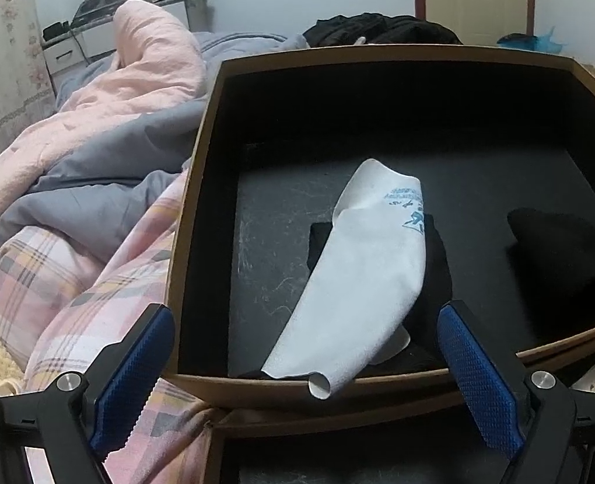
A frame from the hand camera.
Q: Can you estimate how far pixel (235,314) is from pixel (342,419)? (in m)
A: 0.096 metres.
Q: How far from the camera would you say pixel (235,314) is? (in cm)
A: 20.9 centimetres.
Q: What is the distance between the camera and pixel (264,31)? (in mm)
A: 1823 millimetres.
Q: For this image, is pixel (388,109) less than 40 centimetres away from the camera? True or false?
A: True.
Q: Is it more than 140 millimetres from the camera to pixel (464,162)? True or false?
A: True.
